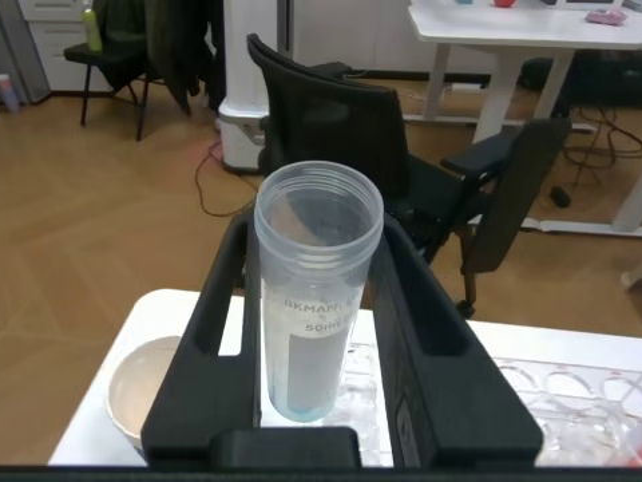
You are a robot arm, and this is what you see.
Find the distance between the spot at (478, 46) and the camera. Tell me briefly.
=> It's roughly 1.31 m from the lens.
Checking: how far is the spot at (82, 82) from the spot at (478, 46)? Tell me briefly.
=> Straight line: 2.39 m.
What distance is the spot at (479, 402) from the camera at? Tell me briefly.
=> The spot at (479, 402) sits about 0.08 m away.
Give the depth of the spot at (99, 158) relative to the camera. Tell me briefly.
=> 2.03 m.
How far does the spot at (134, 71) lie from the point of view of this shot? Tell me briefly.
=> Maybe 2.31 m.
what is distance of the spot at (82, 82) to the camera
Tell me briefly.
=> 2.59 m, roughly.
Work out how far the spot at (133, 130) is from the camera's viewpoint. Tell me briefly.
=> Approximately 2.27 m.
